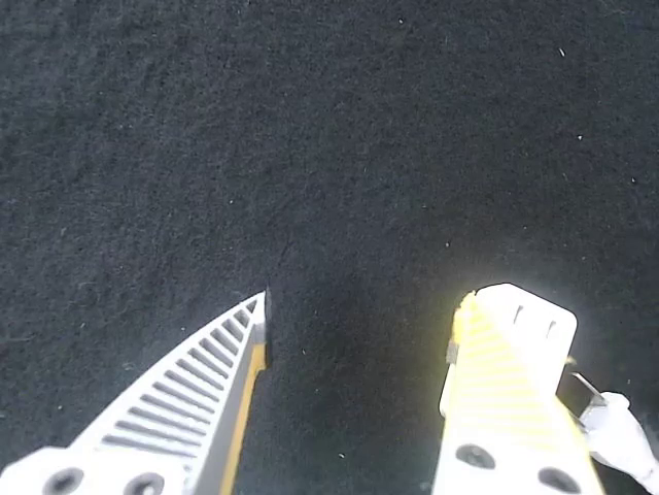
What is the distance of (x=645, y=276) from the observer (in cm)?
18.4

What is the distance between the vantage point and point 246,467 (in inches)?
5.90

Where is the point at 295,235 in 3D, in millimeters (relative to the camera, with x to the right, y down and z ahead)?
(-8, -2, 171)

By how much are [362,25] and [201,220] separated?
107 millimetres

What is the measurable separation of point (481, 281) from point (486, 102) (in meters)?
0.076

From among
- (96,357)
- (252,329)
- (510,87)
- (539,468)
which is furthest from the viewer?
(510,87)

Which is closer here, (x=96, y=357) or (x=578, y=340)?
(x=96, y=357)

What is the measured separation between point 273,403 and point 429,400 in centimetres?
5.4

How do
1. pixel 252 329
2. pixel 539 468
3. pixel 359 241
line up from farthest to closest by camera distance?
pixel 359 241, pixel 252 329, pixel 539 468

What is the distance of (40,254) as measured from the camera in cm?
15.8

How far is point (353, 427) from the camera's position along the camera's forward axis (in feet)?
0.515

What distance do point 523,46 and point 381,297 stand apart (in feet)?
0.424

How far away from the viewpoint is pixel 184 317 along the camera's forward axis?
6.25 inches

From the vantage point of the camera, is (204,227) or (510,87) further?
(510,87)

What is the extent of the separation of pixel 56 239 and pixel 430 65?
0.159m

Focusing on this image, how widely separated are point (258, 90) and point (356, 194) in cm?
5.6

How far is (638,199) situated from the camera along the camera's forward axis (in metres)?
0.192

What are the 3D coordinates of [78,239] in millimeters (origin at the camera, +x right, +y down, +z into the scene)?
(-82, 0, 161)

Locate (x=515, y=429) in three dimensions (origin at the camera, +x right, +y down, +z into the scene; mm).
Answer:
(36, 34, 85)

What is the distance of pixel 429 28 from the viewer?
0.661ft

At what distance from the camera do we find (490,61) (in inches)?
7.91

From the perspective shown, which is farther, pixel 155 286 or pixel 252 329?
pixel 155 286

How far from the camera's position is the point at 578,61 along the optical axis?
0.206 metres
